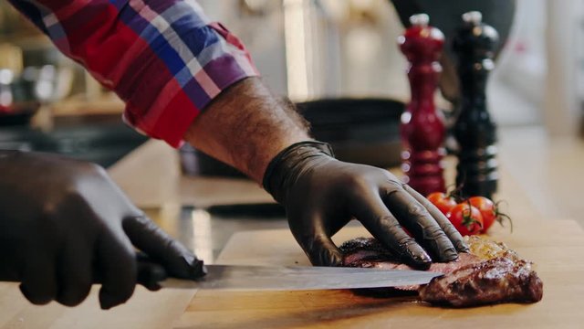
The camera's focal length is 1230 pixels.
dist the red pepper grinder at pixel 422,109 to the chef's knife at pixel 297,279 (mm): 468
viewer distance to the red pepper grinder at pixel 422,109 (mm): 1372
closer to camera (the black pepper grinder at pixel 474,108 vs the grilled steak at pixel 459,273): grilled steak
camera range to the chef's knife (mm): 951
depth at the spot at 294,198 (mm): 1070
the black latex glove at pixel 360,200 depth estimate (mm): 1019
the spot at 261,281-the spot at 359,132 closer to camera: spot at 261,281
